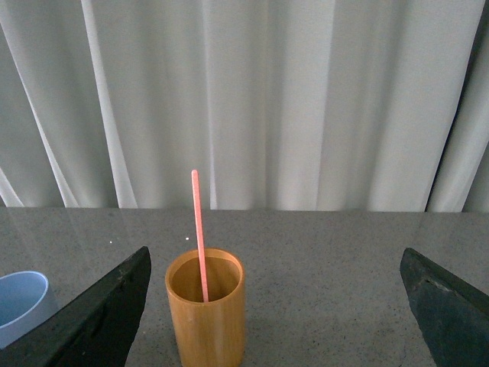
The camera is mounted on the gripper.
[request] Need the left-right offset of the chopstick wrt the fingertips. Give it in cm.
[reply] 6 left
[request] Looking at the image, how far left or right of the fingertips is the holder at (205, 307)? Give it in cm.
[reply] 4 left
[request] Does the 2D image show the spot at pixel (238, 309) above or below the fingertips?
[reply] below
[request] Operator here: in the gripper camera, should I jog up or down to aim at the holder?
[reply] down
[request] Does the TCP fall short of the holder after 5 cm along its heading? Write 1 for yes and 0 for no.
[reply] 1
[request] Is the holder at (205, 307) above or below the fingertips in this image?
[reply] below
